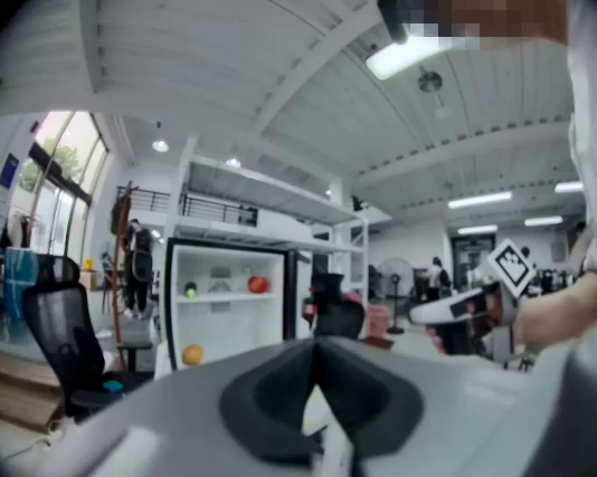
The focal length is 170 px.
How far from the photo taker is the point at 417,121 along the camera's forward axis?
4.842ft

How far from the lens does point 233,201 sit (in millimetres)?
1669

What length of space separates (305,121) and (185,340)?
223.2 cm

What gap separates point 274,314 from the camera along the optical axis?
627 millimetres

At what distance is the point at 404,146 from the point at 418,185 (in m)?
1.20

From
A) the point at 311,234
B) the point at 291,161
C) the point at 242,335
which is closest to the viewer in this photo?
the point at 242,335

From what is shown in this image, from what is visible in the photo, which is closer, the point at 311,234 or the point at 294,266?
the point at 294,266

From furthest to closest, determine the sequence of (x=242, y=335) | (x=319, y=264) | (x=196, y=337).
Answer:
(x=319, y=264)
(x=242, y=335)
(x=196, y=337)

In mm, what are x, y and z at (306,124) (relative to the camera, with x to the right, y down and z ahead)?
(79, -1367, 1833)

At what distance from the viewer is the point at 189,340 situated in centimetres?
55.2

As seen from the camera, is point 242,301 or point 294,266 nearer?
point 294,266

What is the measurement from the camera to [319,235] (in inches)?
191.47

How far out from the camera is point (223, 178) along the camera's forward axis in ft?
4.04

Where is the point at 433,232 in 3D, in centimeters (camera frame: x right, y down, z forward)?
(369.0, -22.7, 383.8)

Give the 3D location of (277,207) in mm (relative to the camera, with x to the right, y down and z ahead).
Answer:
(-228, -346, 1849)

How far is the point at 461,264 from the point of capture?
13.554 ft

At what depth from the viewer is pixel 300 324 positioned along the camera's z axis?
603mm

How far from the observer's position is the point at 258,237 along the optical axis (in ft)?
4.18

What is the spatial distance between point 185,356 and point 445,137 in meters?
3.06

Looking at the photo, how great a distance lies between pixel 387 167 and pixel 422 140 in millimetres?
682

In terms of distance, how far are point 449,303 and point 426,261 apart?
4.95m

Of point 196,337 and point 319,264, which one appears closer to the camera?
point 196,337

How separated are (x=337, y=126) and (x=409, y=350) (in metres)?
2.86
